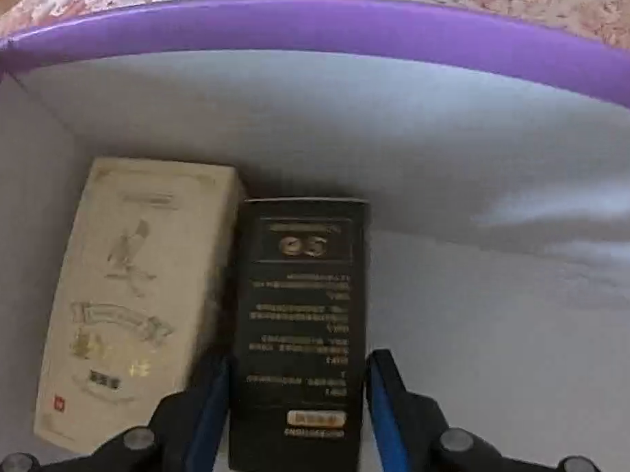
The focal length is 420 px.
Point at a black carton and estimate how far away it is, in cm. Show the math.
Location: (300, 336)
Opposite edges: (232, 336), (366, 340)
Apparent size = √((366 − 232)² + (340 − 336)²) = 134 px
True size ≈ 3.7 cm
Depth = focal length × true size / apparent size = 420 × 3.7 / 134 = 11.6 cm
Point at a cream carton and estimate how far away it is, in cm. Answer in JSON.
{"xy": [136, 300], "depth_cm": 11.4}
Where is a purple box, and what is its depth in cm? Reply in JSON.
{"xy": [362, 33], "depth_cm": 6.5}
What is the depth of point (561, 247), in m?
0.133
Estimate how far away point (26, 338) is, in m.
0.114
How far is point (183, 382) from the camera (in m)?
0.108
